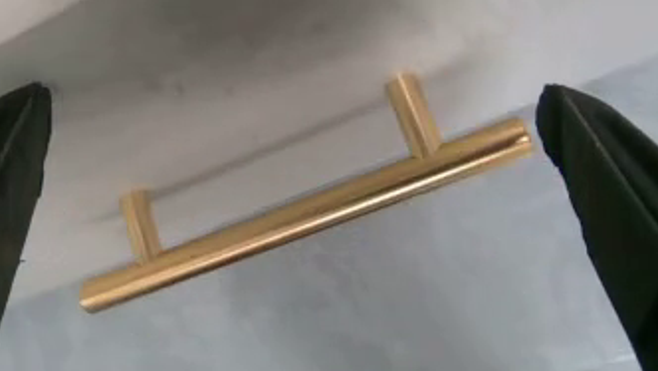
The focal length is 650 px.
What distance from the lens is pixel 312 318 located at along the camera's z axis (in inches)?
26.23

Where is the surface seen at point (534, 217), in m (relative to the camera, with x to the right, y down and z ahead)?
(0.184, 0.027, 0.621)

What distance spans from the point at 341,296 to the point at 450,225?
0.419 feet

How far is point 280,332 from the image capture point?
2.210 ft

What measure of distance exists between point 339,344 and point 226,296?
126mm

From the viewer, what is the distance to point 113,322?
0.721m

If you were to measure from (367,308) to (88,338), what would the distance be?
0.325 meters

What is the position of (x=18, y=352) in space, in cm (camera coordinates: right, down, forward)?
(-37.0, 19.9, 74.7)

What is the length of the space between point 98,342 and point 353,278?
0.306 m

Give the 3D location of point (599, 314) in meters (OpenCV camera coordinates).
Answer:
(0.237, 0.112, 0.619)

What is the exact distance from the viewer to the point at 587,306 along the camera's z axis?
620mm

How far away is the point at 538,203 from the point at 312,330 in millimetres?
249

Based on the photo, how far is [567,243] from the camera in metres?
0.618

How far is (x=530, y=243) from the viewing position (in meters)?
0.623

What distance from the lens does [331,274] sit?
66.0cm

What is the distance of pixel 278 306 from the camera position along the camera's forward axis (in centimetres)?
67.3

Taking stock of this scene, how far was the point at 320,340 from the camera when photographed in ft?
2.180
